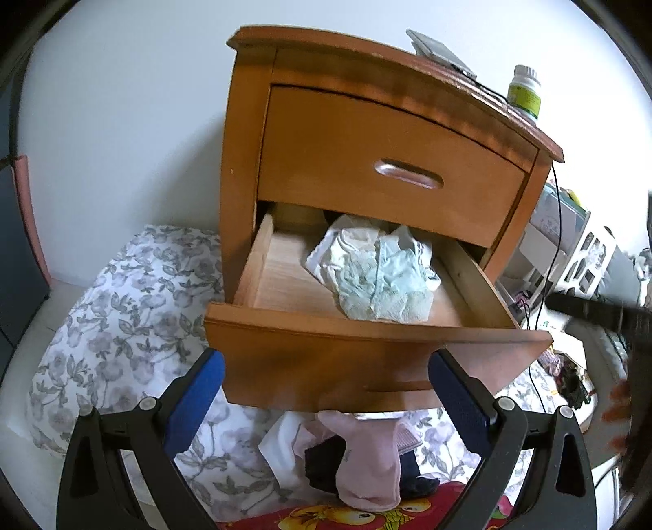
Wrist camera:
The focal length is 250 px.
Which has the larger distance to the camera, the spot at pixel (312, 215) or the spot at pixel (291, 319)? Reply in plain English.
=> Given the spot at pixel (312, 215) and the spot at pixel (291, 319), the farther one from the lens is the spot at pixel (312, 215).
Which is closer to where the photo was taken from, the spot at pixel (316, 144) or the floral bedding located at (122, 326)? Reply in plain English.
=> For the spot at pixel (316, 144) versus the floral bedding located at (122, 326), closer to the camera is the spot at pixel (316, 144).
Any idea how far the spot at pixel (490, 212) is from the floral bedding located at (122, 326)? Reply in plain English.
=> From the spot at pixel (490, 212) to the floral bedding located at (122, 326) it is 0.710 m.
Find the distance between the spot at pixel (283, 310) and the camera. Reply in plain English.
=> The camera is separated from the spot at pixel (283, 310) by 0.303 m.
Is it the spot at pixel (490, 212) or the spot at pixel (404, 475) that's farther from the camera? Reply in plain English.
=> In terms of distance to the camera, between the spot at pixel (490, 212) and the spot at pixel (404, 475) the larger belongs to the spot at pixel (490, 212).
